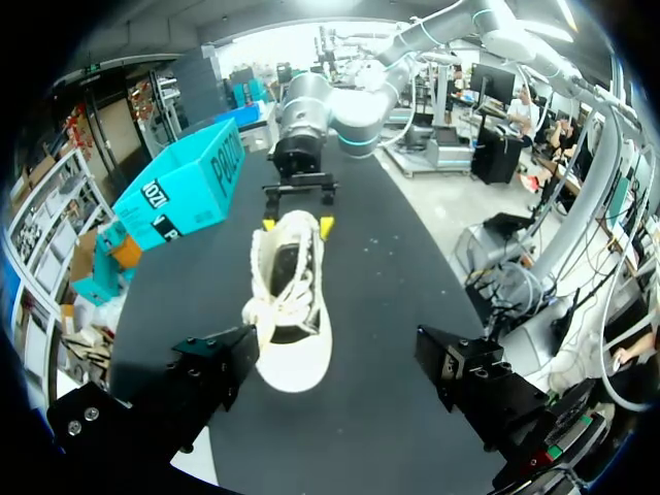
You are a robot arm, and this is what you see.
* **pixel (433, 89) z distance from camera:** 147.7 cm
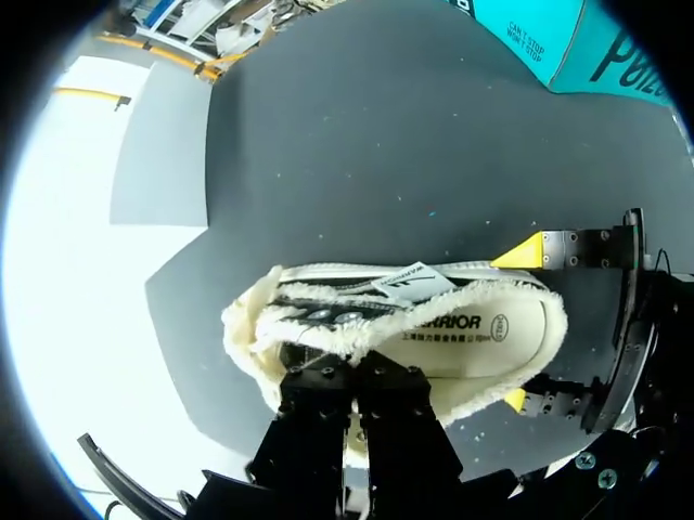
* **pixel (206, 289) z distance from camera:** 25.8 cm
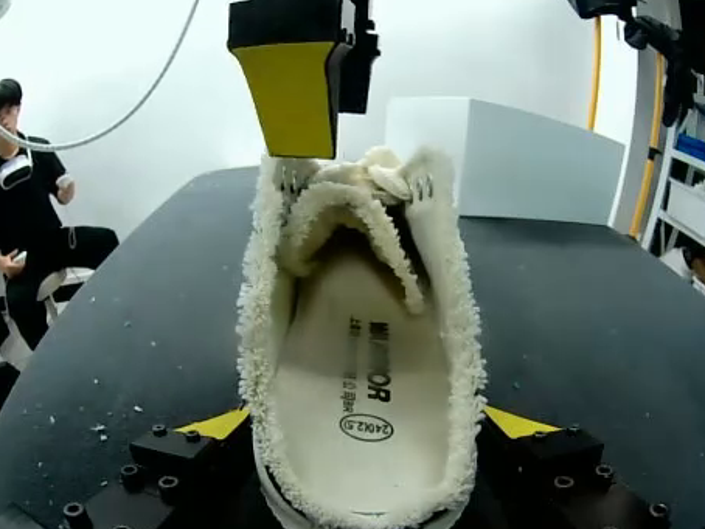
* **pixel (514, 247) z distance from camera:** 29.7 cm
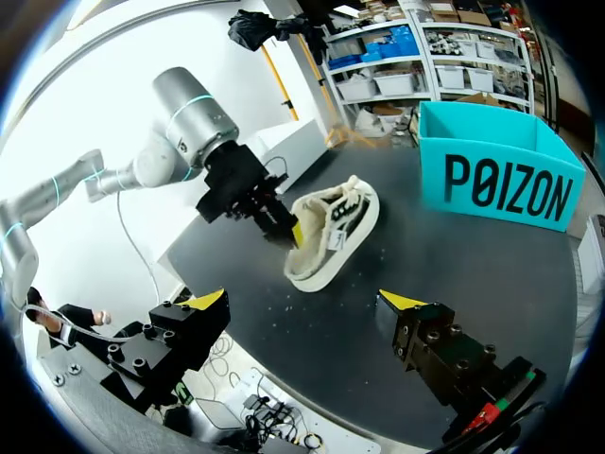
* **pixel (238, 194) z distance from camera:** 24.8 cm
